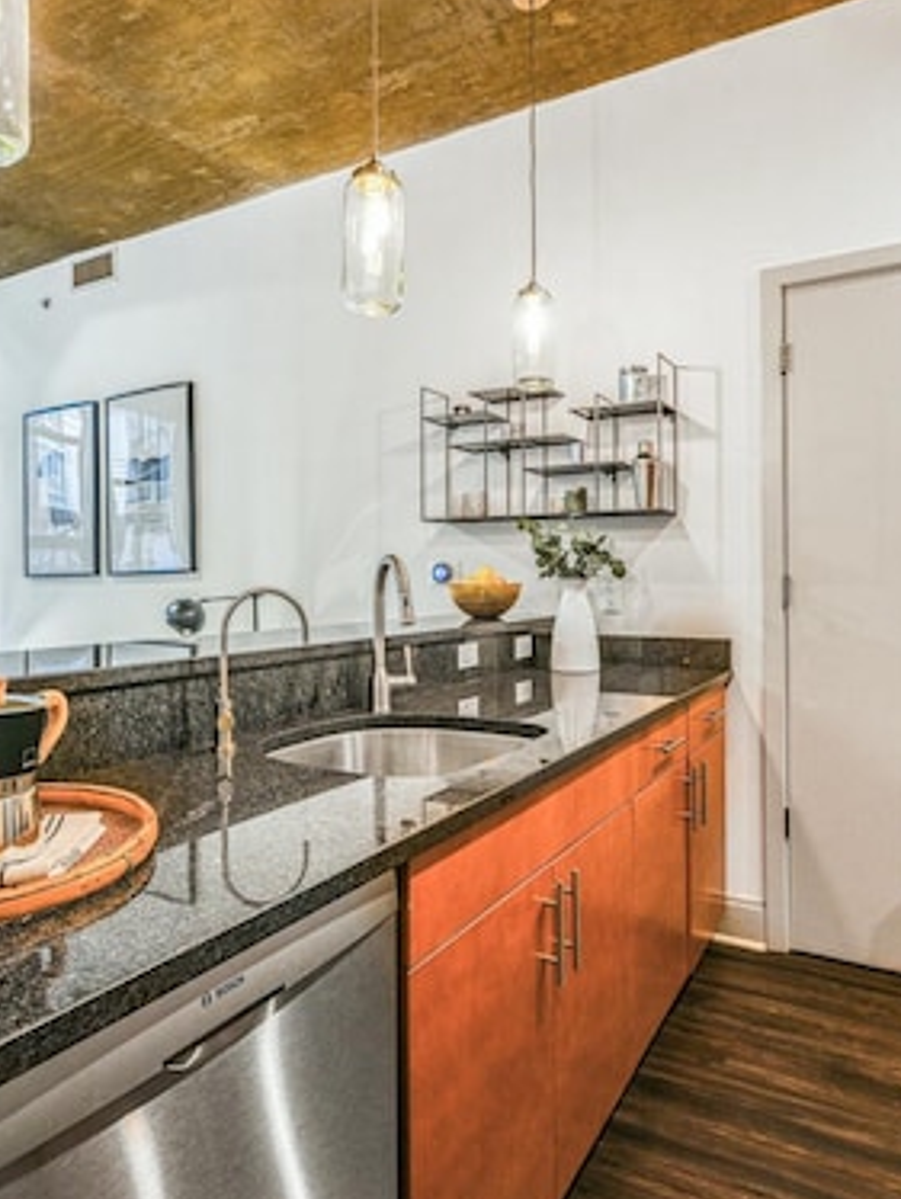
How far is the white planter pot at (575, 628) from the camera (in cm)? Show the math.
Endpoints: (575, 580), (575, 676)
Actual size ≈ 29.8 cm
Apparent size = 676 - 580 = 96 px
Focal length ≈ 860 px
Depth = focal length · actual size / apparent size = 860 · 29.8 / 96 = 267.0 cm
